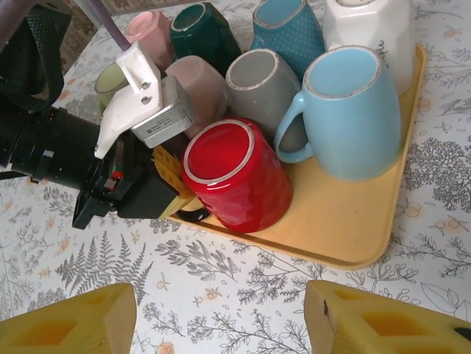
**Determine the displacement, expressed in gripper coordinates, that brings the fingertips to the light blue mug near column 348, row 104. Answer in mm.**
right: 100 mm, up: 22 mm, forward: 166 mm

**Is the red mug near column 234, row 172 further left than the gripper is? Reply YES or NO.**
NO

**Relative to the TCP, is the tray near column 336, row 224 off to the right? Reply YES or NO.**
YES

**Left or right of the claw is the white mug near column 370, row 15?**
right

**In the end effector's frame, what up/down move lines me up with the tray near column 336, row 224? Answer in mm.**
down: 91 mm

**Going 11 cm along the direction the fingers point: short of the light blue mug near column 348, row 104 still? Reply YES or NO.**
YES

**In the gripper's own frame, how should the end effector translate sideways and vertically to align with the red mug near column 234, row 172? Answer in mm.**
right: 15 mm, down: 34 mm

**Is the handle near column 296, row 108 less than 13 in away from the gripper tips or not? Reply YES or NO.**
YES

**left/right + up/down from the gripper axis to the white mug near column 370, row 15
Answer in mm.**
right: 127 mm, up: 84 mm

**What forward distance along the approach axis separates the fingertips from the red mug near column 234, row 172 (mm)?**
~166 mm

